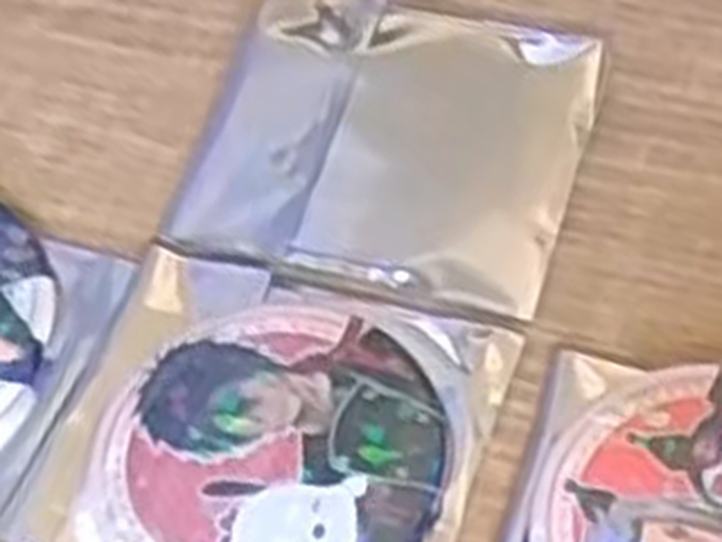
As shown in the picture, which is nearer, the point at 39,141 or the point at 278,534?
the point at 278,534

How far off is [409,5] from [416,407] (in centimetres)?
10.5

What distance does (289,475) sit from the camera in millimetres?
295

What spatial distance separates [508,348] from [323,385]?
0.036m

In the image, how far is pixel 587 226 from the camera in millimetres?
326

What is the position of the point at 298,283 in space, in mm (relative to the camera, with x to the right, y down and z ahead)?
(-12, 2, 325)

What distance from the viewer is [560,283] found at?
0.318m

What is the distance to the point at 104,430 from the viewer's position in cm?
30.8

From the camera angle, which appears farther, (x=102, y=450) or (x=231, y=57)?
(x=231, y=57)

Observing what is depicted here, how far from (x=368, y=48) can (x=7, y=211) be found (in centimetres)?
8.3

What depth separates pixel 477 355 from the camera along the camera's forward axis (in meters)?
0.311

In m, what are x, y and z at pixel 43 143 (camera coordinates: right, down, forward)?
(-0.068, -0.027, 0.360)

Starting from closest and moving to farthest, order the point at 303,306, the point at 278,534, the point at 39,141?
1. the point at 278,534
2. the point at 303,306
3. the point at 39,141

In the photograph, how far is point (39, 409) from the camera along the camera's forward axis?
0.318 metres

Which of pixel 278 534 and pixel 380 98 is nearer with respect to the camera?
pixel 278 534

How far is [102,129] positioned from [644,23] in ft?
0.391

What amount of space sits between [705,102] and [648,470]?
0.092m

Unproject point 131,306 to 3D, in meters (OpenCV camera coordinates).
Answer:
(-0.045, 0.007, 0.328)

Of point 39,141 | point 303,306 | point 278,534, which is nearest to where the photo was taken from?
point 278,534

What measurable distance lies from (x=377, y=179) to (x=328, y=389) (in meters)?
0.051

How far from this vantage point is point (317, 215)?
1.097ft

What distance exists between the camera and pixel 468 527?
0.292m

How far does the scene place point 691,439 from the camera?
287 millimetres
